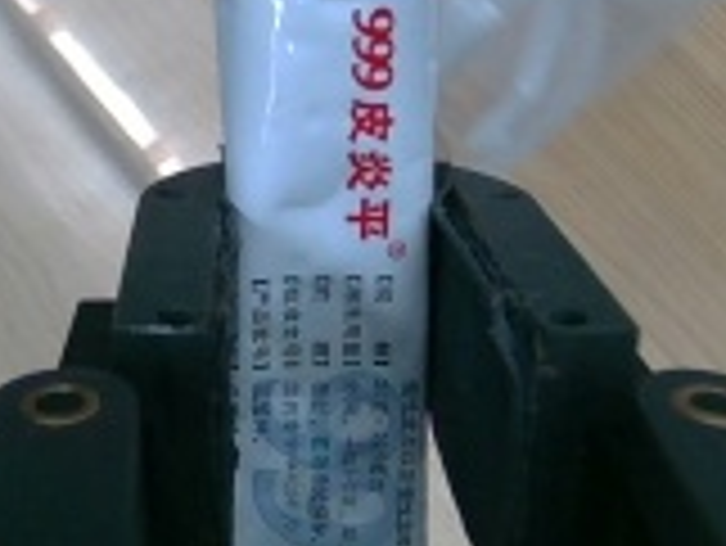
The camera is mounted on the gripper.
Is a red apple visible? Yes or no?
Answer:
No.
